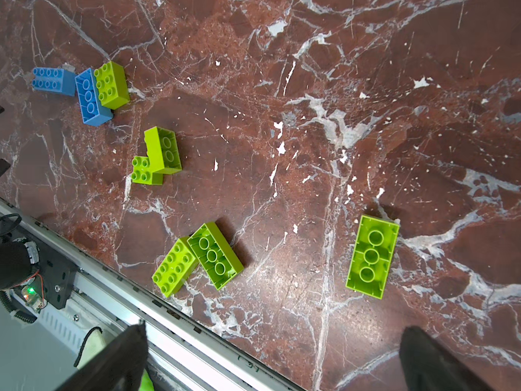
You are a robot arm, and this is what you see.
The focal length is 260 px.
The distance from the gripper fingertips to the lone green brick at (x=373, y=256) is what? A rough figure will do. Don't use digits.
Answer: Seventeen centimetres.
